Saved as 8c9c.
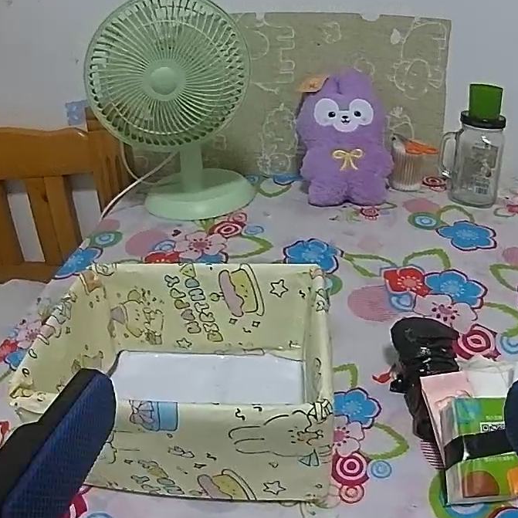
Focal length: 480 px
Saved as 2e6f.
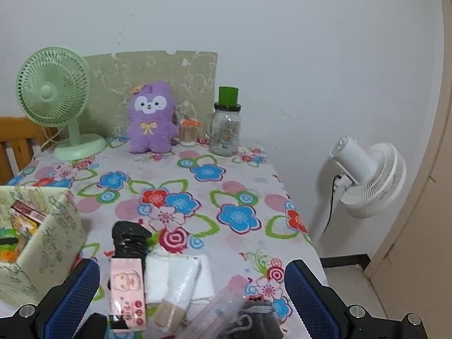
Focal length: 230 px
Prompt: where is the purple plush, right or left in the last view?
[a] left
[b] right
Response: [a]

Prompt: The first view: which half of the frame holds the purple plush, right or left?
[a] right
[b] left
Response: [a]

